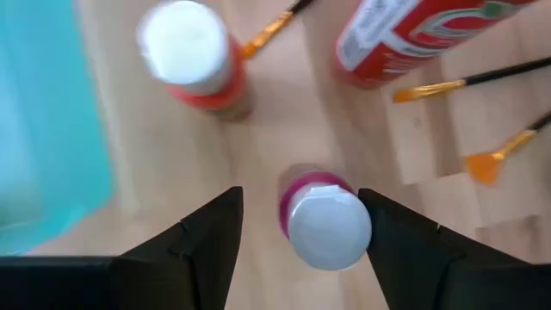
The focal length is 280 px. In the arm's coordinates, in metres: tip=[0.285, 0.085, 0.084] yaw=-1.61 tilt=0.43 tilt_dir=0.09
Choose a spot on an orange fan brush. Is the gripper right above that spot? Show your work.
Orange fan brush: at (485, 163)
Spot straight below the gripper: (303, 205)
Error right in the image ≈ 0.127 m
Error up in the image ≈ 0.021 m
Image right, in the arm's axes = (cos(yaw), sin(yaw)) = (cos(-1.61), sin(-1.61)) = (-0.039, -0.999)
Image up, in the arm's axes = (-sin(yaw), cos(yaw)) = (0.999, -0.039)
Move = error right × image right + error up × image up = 0.127 × (-0.039, -0.999) + 0.021 × (0.999, -0.039) = (0.016, -0.128) m
New position = tip + move = (0.285, 0.085) + (0.016, -0.128) = (0.301, -0.043) m
Length of the move = √(0.016² + (-0.128)²) = 0.129 m
Lined up (within 0.02 m)? 0.129 ≥ 0.02, so no
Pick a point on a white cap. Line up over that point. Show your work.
White cap: at (330, 220)
Spot straight below the gripper: (303, 205)
Error right in the image ≈ 0.008 m
Error up in the image ≈ -0.003 m
Image right, in the arm's axes = (cos(yaw), sin(yaw)) = (cos(-1.61), sin(-1.61)) = (-0.039, -0.999)
Image up, in the arm's axes = (-sin(yaw), cos(yaw)) = (0.999, -0.039)
Move = error right × image right + error up × image up = 0.008 × (-0.039, -0.999) + (-0.003) × (0.999, -0.039) = (-0.003, -0.008) m
New position = tip + move = (0.285, 0.085) + (-0.003, -0.008) = (0.282, 0.077) m
Length of the move = √((-0.003)² + (-0.008)²) = 0.009 m
Already lined up (within 0.02 m)? 0.009 < 0.02, so yes
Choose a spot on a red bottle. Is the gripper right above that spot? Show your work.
Red bottle: at (399, 33)
Spot straight below the gripper: (303, 205)
Error right in the image ≈ 0.037 m
Error up in the image ≈ 0.068 m
Image right, in the arm's axes = (cos(yaw), sin(yaw)) = (cos(-1.61), sin(-1.61)) = (-0.039, -0.999)
Image up, in the arm's axes = (-sin(yaw), cos(yaw)) = (0.999, -0.039)
Move = error right × image right + error up × image up = 0.037 × (-0.039, -0.999) + 0.068 × (0.999, -0.039) = (0.066, -0.040) m
New position = tip + move = (0.285, 0.085) + (0.066, -0.040) = (0.351, 0.045) m
Length of the move = √(0.066² + (-0.040)²) = 0.077 m
Lined up (within 0.02 m)? 0.077 ≥ 0.02, so no
